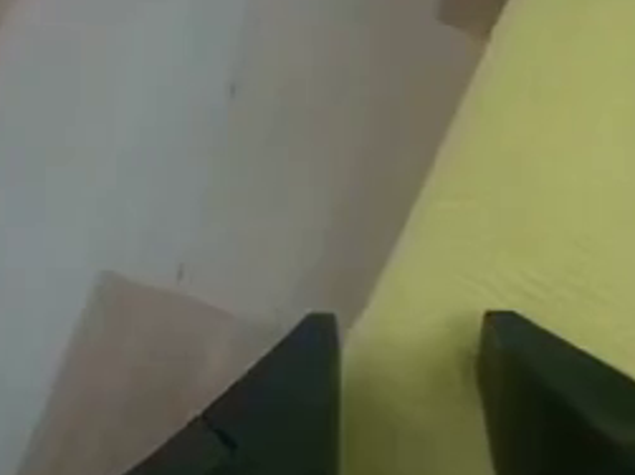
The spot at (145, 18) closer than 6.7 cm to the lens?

No.

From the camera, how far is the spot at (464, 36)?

Approx. 17.5 cm.

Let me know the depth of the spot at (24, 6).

Approx. 15.2 cm.

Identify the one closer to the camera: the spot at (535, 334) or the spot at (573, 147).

The spot at (535, 334).

